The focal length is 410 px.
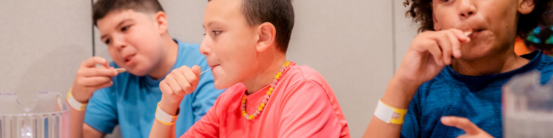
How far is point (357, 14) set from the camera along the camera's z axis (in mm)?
1822

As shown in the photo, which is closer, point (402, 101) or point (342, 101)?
point (402, 101)

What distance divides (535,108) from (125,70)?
1.25 m

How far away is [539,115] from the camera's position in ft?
1.71

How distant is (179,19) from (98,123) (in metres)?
0.52

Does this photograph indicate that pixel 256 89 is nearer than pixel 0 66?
Yes

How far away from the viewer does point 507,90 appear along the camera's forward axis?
59cm

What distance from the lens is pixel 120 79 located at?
160 cm

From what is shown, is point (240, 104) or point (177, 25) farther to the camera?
point (177, 25)

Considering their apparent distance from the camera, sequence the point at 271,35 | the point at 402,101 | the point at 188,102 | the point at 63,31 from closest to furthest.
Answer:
the point at 402,101 < the point at 271,35 < the point at 188,102 < the point at 63,31

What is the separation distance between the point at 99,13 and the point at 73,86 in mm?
271

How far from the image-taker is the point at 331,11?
5.93ft

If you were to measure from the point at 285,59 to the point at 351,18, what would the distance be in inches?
34.1

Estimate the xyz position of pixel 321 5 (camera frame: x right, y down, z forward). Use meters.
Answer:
(0.20, -0.28, 1.80)

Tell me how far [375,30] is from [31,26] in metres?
1.43

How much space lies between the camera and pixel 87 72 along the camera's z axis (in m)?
1.38

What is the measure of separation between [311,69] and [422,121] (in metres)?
0.28

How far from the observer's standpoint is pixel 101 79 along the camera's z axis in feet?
4.50

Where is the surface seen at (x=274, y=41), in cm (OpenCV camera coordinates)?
(0, -7, 100)

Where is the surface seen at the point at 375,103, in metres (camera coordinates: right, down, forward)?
(0.46, 0.16, 1.91)

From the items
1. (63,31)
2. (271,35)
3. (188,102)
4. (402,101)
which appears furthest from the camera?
(63,31)

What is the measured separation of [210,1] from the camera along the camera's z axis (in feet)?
3.28

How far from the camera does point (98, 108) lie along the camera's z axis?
1602mm
